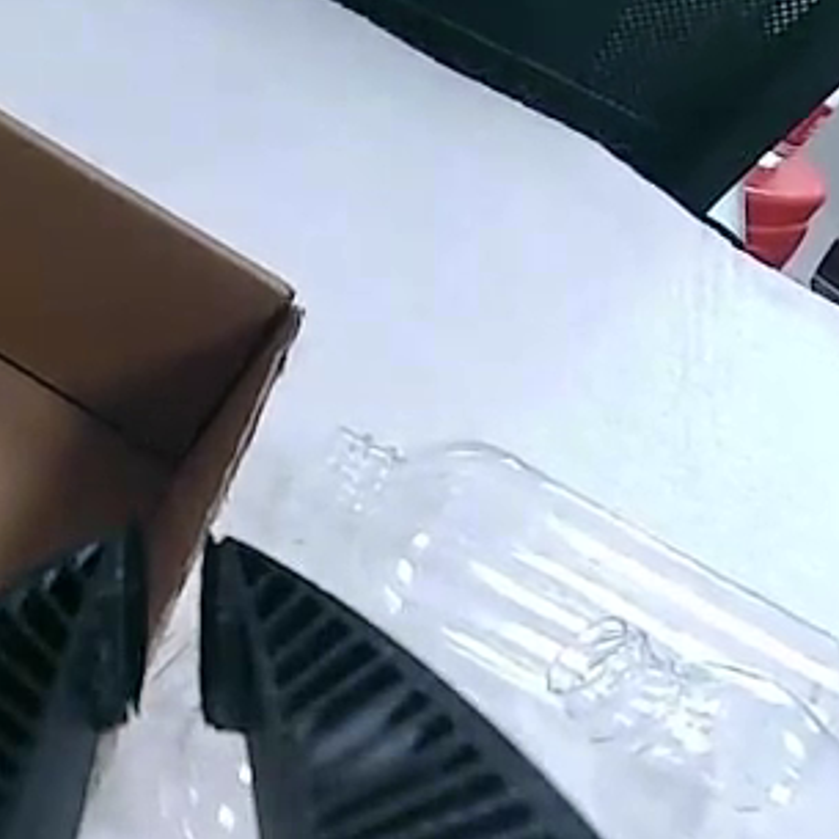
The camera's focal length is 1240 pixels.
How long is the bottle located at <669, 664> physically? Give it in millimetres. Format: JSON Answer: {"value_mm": 138}
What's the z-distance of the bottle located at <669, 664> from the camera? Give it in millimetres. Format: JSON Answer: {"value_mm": 301}
